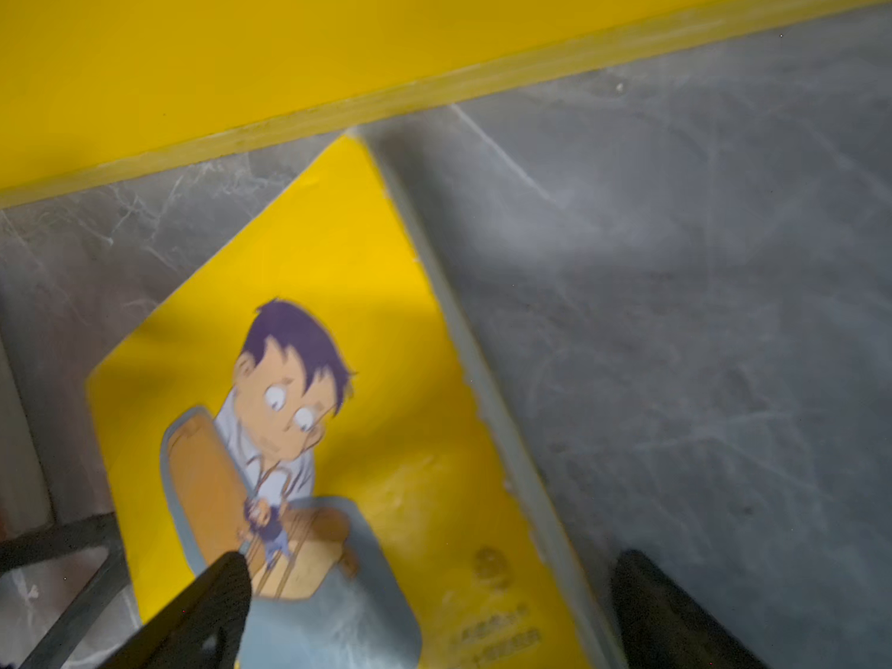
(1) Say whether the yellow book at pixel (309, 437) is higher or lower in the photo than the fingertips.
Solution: higher
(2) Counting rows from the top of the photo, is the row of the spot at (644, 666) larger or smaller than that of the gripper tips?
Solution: larger
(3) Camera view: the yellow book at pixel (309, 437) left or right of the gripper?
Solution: left
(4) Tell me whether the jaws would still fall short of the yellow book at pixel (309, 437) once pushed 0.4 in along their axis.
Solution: yes
